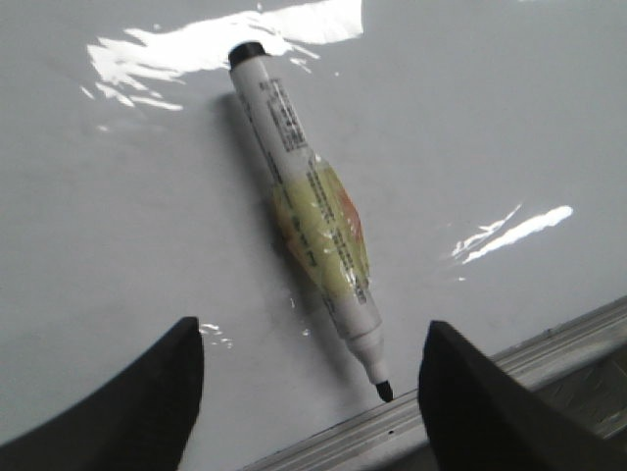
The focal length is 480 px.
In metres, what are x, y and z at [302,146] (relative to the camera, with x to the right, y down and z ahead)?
(-0.004, -0.023, 0.161)

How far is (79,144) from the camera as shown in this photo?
156 millimetres

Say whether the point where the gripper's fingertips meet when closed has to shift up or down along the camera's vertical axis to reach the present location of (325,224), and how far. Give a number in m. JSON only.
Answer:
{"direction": "up", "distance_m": 0.030}

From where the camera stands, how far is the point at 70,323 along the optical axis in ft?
0.491

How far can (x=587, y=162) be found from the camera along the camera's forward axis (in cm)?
22.0

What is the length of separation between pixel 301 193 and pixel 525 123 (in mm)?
115

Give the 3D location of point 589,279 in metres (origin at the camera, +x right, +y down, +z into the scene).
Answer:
(0.119, 0.027, 0.211)

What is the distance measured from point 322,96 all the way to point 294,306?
0.260ft

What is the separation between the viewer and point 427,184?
19.3 cm

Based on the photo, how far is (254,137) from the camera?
0.174 m

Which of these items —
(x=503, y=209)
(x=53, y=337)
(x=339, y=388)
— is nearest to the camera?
(x=53, y=337)

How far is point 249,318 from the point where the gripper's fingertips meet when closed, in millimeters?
53

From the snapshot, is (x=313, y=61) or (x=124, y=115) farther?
(x=313, y=61)

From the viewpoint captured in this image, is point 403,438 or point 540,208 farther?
point 540,208

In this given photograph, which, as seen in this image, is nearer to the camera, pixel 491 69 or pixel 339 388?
pixel 339 388

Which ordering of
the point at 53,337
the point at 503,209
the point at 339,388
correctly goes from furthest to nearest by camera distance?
the point at 503,209
the point at 339,388
the point at 53,337

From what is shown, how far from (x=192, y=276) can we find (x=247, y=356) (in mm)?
33

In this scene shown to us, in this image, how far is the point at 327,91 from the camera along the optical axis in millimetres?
185

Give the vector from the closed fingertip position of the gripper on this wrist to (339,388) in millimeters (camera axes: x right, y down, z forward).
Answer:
(9, 28, 55)

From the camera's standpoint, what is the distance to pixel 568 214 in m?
0.213

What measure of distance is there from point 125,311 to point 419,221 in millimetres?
111

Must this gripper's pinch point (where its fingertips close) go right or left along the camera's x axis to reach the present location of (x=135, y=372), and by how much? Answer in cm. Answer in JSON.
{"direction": "left", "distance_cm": 3.1}

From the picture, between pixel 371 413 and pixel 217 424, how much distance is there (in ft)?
0.179

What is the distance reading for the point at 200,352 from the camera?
0.358 feet

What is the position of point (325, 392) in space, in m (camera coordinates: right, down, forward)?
(0.004, 0.061, 0.170)

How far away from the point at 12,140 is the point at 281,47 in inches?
3.76

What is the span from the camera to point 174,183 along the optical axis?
164 millimetres
